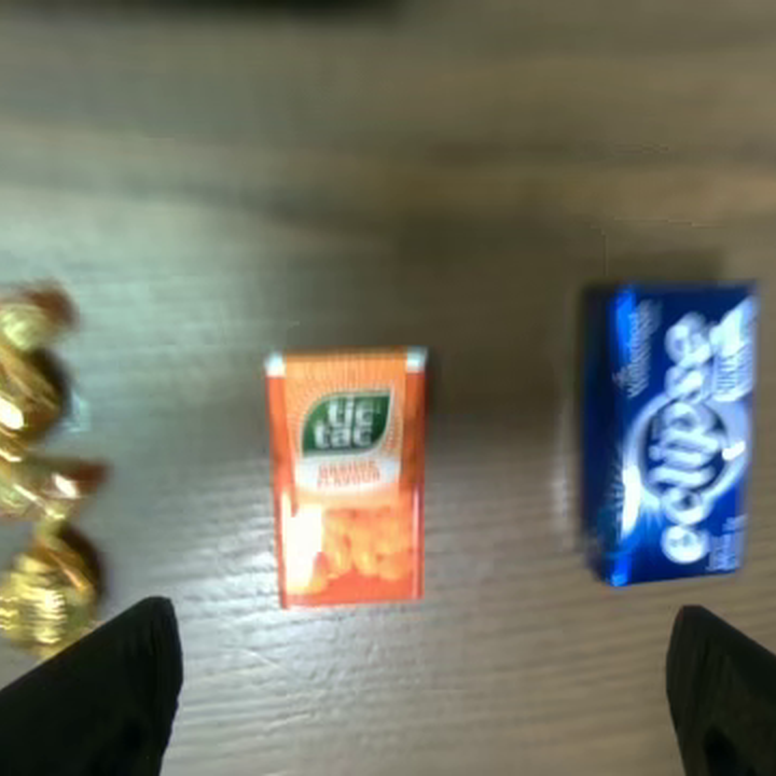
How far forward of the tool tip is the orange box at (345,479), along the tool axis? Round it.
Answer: 7 cm
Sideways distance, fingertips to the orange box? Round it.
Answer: 2 cm to the left
